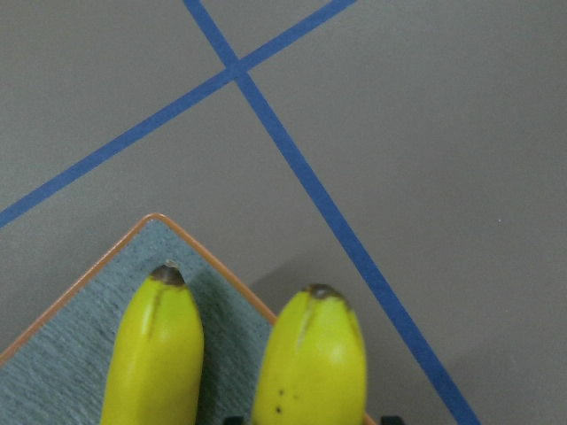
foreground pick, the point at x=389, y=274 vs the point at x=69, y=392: the point at x=69, y=392
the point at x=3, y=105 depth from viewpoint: 12in
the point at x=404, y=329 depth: 9in
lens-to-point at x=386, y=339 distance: 9in
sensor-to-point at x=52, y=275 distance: 10in
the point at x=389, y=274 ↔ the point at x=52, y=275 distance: 8in
